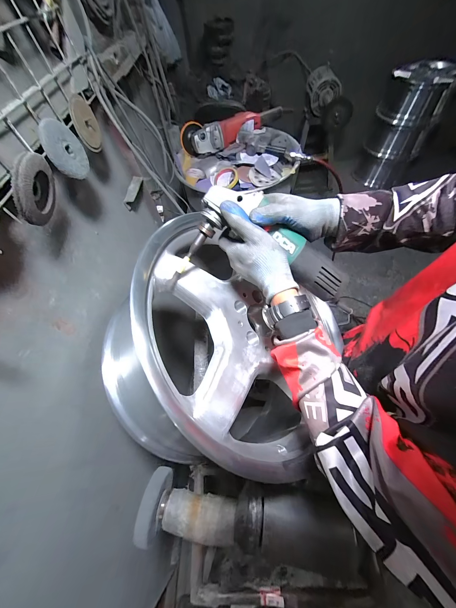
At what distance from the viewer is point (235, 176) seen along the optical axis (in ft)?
2.44

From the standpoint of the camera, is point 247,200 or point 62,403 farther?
point 62,403

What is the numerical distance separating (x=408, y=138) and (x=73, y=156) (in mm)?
2080

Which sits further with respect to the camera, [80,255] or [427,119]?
[427,119]

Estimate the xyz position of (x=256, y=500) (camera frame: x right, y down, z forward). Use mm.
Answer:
(52, 358, 388)

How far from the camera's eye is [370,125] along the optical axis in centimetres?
160.1

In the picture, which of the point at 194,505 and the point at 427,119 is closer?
the point at 194,505

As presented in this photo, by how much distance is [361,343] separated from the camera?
0.38 metres

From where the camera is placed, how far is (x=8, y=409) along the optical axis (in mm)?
326

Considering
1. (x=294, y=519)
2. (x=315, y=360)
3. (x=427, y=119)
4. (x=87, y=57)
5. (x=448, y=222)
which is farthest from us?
(x=427, y=119)

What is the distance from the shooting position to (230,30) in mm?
1186

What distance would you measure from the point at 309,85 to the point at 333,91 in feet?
0.58

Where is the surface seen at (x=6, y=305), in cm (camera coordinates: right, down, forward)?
(-34.2, 0.3, 32.8)

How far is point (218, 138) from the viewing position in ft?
2.67

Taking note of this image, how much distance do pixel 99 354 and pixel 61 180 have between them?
375 millimetres

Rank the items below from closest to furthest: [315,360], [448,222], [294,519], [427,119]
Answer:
[315,360], [448,222], [294,519], [427,119]

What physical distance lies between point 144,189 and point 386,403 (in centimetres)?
84.1

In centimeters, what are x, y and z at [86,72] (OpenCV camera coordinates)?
(-29.9, -48.9, 45.1)

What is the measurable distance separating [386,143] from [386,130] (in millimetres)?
122

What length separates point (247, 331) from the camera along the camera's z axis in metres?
0.41

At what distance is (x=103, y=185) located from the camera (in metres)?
0.55

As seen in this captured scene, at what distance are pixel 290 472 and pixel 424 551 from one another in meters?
0.18

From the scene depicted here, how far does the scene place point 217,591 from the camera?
38.2 centimetres
